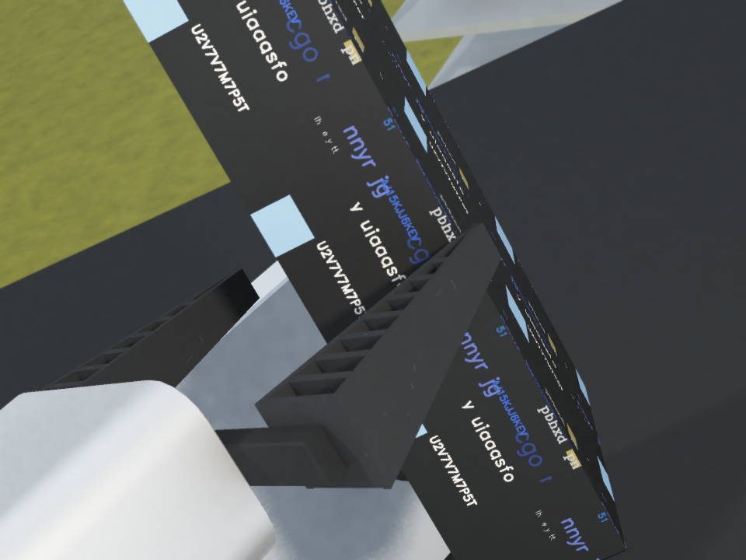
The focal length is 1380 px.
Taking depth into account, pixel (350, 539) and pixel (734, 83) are 46.4 centimeters apart.
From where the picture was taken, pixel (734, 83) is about 88.0 centimeters away.
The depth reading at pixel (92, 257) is 95.4 centimeters.
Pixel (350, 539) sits 55.5 centimeters from the camera.
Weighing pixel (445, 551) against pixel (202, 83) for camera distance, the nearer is pixel (202, 83).
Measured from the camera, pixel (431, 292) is 28.4 centimeters away.
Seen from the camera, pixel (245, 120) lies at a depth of 30.1 centimeters.
